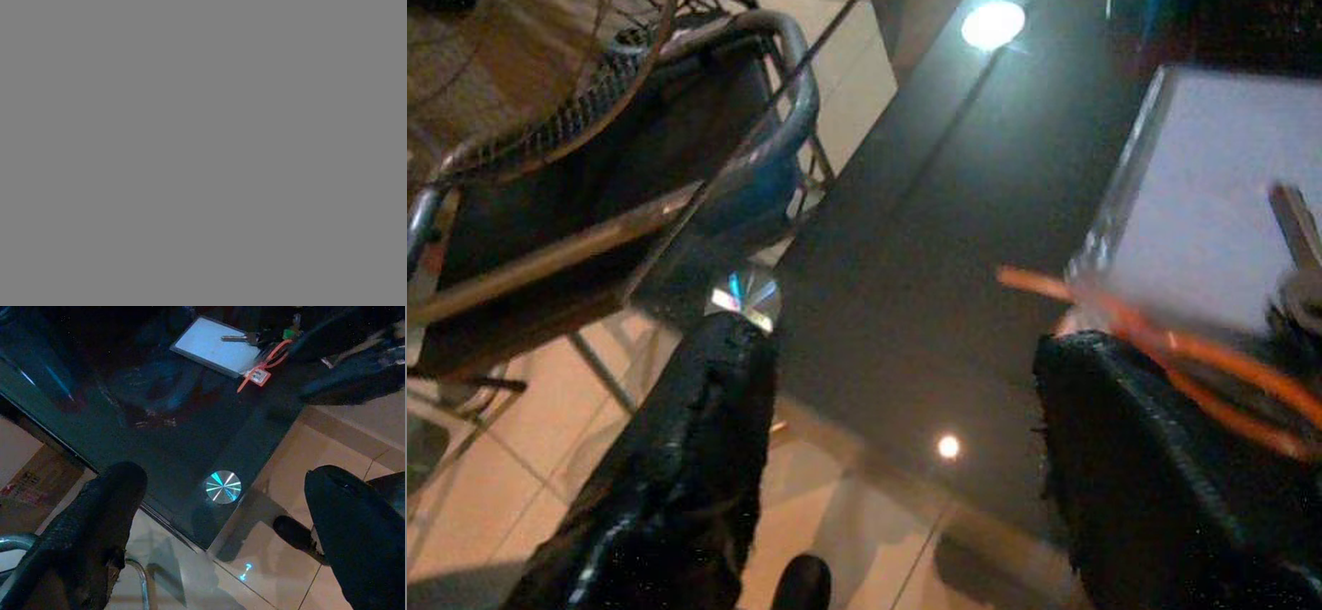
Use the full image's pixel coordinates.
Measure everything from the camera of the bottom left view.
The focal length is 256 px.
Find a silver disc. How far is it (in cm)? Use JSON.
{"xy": [222, 487], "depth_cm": 20.8}
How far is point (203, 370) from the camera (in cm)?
25.5
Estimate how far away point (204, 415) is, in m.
0.23
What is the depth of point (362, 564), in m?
0.07
